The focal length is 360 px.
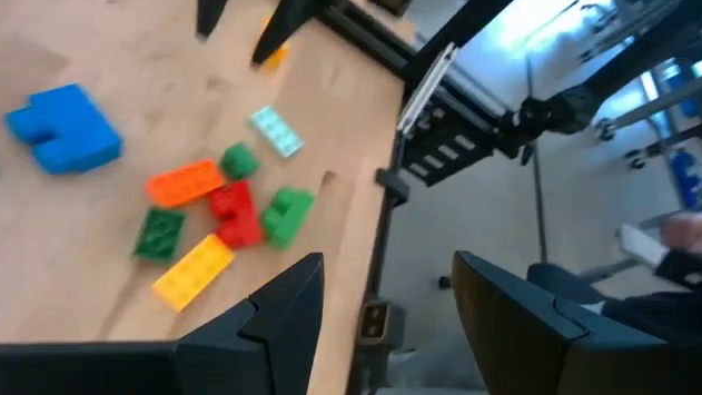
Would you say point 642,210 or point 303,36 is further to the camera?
point 642,210

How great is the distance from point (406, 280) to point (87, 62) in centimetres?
137.8

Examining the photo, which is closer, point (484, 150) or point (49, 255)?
point (49, 255)

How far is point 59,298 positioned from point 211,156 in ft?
0.598

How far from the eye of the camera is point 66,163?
290mm

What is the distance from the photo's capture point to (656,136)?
3.427 m

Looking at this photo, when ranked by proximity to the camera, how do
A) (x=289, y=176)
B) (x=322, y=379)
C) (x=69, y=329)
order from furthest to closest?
(x=289, y=176)
(x=322, y=379)
(x=69, y=329)

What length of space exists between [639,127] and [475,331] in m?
4.461

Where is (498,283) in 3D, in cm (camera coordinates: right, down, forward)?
(3.3, 1.9, 8.0)

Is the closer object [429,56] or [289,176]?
[289,176]

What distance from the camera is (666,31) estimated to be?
0.534 meters

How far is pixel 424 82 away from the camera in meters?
0.577

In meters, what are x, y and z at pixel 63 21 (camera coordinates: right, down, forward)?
(-0.284, -0.174, 0.355)

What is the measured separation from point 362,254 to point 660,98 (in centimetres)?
384.2

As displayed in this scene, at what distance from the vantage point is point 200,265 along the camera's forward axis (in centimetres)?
32.0

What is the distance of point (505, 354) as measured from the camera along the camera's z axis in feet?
0.246

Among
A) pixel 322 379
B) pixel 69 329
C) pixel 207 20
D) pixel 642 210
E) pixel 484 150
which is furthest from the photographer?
pixel 642 210

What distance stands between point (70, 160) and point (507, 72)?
10.426 feet

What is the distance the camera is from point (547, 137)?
112.48 inches

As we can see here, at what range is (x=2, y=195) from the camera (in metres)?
0.280

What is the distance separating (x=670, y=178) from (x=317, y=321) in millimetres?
4455

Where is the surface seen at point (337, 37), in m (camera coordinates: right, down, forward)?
(-0.021, -0.257, 0.577)

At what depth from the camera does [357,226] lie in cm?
45.9
